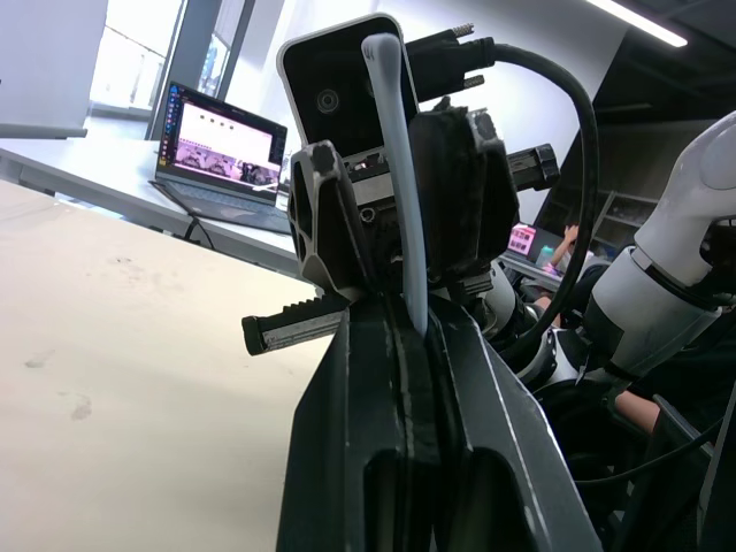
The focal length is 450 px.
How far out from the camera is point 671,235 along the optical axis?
263mm

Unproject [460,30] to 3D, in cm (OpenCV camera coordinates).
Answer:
(3.4, -8.8, 16.2)

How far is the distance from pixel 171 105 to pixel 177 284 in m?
0.64

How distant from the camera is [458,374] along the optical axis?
0.07 metres

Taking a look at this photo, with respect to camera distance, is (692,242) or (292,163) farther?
(692,242)

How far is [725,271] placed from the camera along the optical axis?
24.7 cm

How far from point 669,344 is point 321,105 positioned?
0.26 meters

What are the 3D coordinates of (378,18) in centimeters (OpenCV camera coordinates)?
(0.4, -9.0, 15.8)

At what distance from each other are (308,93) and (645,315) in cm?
24.2

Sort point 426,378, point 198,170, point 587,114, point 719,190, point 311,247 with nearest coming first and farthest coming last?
point 426,378, point 311,247, point 587,114, point 719,190, point 198,170

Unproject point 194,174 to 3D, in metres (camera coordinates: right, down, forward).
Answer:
(-0.394, -0.230, 1.032)

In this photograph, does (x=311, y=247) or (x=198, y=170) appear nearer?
(x=311, y=247)

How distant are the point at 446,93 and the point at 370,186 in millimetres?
43

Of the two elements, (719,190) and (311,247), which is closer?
(311,247)

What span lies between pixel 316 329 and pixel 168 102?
39.53 inches

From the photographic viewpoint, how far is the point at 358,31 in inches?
6.26

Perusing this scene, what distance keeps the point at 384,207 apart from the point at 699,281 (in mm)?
221

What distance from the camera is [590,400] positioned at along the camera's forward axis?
0.31 meters

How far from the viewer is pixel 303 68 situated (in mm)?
164

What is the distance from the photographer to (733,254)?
0.788 ft

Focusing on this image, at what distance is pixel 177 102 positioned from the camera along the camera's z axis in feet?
3.21

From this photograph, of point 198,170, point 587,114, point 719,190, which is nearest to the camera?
point 587,114

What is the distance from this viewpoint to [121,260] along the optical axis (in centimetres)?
49.7
